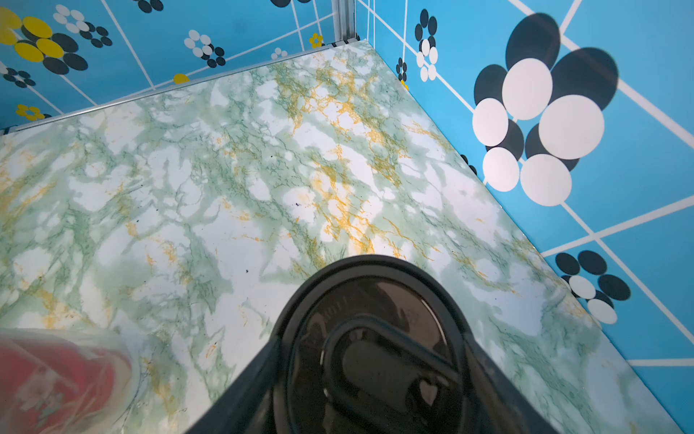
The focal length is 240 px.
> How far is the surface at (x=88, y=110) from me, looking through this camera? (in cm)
40.7 cm.
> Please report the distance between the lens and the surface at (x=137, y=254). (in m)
0.291 m.
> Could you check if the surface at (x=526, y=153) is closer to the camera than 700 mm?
Yes.
